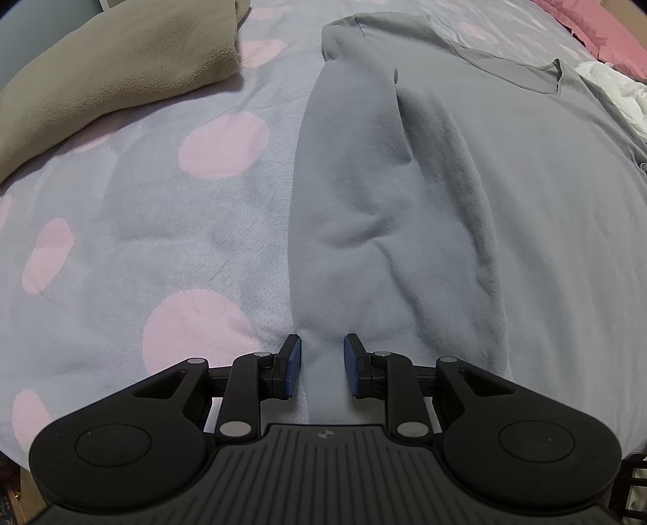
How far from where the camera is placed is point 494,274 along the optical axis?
0.140 meters

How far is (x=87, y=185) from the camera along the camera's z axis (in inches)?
7.72

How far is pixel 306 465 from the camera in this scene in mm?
50

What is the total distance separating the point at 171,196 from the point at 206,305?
0.087 metres

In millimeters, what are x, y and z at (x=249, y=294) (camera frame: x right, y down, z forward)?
(-41, 16, 162)

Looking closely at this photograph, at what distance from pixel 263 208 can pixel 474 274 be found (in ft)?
0.427

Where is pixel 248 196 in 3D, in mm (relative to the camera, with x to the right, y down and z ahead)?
(-48, -45, 186)

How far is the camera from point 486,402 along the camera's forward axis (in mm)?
63

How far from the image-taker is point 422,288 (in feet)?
0.479

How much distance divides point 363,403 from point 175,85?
0.922ft

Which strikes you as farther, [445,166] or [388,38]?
[388,38]

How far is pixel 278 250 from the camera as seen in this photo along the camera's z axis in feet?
0.561

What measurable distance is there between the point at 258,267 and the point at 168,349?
0.072 metres

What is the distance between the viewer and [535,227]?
0.572ft

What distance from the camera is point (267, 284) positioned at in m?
0.164

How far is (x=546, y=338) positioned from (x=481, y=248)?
79 mm

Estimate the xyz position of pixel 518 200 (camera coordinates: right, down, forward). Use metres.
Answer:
(0.144, -0.049, 0.183)

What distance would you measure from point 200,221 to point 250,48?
23.1 centimetres

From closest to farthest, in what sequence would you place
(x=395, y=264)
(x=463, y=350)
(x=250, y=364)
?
(x=250, y=364) → (x=463, y=350) → (x=395, y=264)

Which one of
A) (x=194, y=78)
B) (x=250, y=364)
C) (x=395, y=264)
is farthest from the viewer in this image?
(x=194, y=78)

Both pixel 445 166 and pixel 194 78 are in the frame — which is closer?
pixel 445 166

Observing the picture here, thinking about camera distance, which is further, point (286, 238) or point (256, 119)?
point (256, 119)

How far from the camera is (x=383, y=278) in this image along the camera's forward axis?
15.3 centimetres
